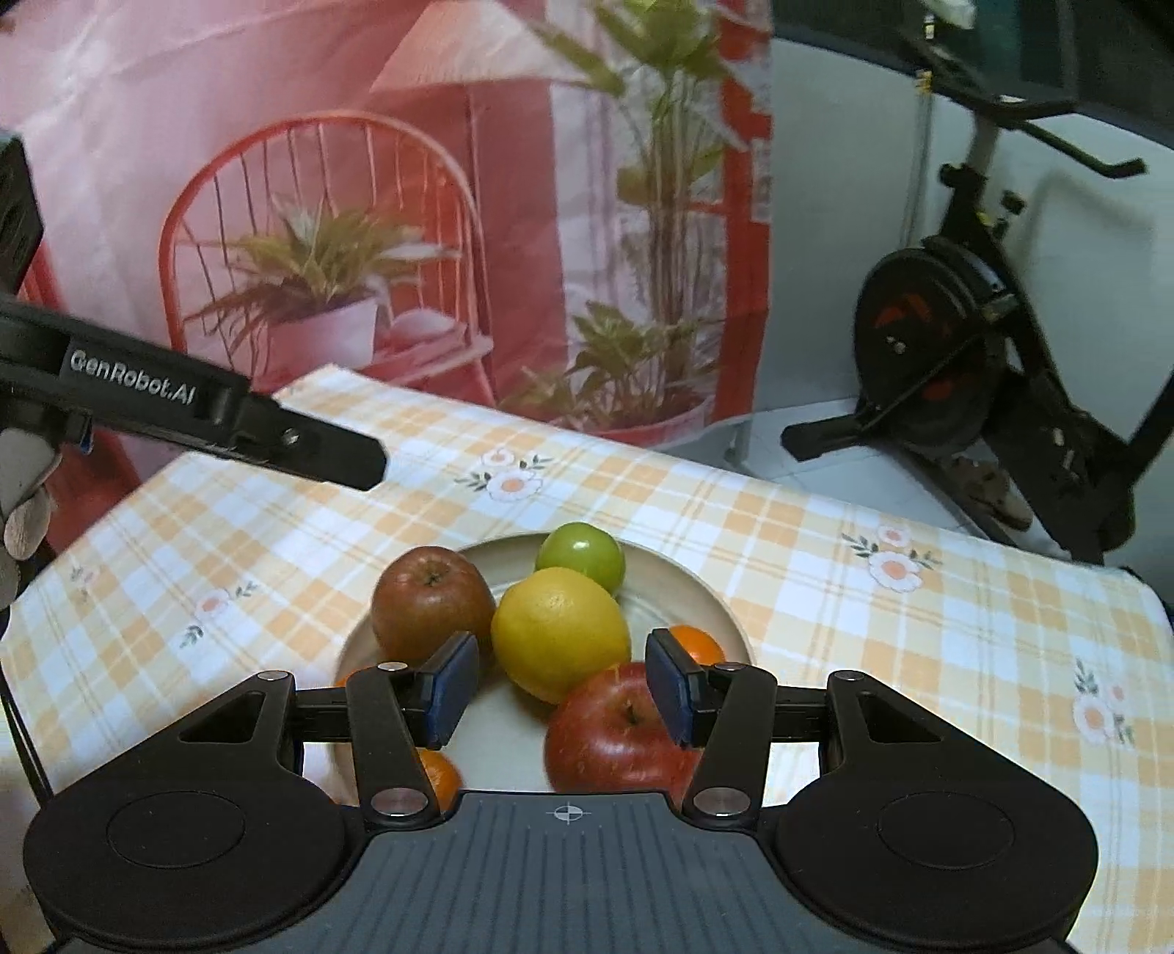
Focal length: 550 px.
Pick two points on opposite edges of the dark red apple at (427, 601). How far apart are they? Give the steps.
True span ≈ 5.7 cm
Edges: (370, 621), (486, 582)
Span in pixels = √((486 - 370)² + (621 - 582)²) = 122 px
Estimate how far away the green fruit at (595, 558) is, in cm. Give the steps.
True span ≈ 4.3 cm
Edges: (544, 541), (626, 569)
Span in pixels = √((626 - 544)² + (569 - 541)²) = 87 px
Distance = focal length · true span / span in pixels = 550 · 4.3 / 87 = 27.2 cm
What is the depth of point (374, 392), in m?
0.540
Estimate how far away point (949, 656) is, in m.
0.241
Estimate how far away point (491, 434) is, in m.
0.450
